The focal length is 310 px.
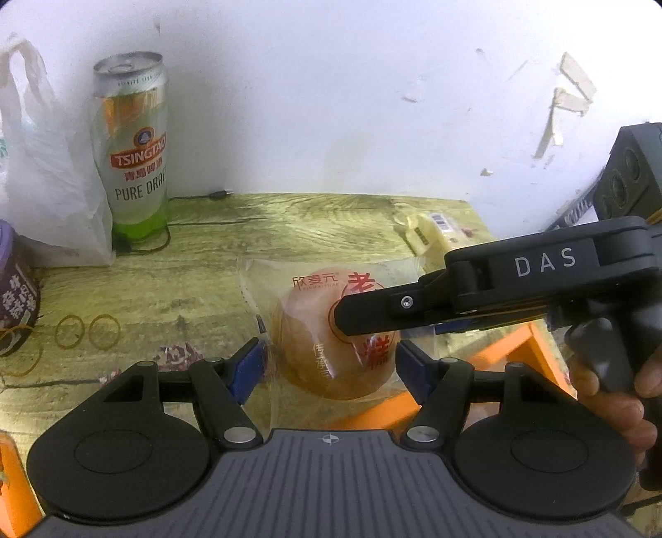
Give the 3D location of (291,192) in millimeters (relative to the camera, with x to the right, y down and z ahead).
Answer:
(-46, -92, 350)

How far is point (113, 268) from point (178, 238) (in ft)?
0.224

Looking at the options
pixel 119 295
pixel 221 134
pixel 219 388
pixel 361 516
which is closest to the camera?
pixel 361 516

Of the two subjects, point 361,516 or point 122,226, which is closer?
point 361,516

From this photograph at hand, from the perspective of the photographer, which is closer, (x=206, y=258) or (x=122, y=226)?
(x=122, y=226)

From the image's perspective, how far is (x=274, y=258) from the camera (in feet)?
0.944

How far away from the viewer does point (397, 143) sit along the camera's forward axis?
0.337m

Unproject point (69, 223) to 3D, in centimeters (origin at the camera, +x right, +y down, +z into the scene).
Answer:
(-17.9, -3.3, 15.4)

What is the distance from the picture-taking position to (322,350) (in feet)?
0.441

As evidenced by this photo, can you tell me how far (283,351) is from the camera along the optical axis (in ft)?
0.457

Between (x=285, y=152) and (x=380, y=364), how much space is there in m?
0.240

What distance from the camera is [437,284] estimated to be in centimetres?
10.8

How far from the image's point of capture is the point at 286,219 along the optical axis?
12.73 inches

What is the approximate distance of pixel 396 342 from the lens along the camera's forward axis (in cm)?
14.2

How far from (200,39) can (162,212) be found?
0.152 metres

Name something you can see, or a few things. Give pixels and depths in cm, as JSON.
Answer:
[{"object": "bench", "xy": [207, 269], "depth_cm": 25.8}]

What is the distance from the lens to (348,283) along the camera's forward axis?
5.80 inches

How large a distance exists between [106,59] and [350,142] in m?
0.255
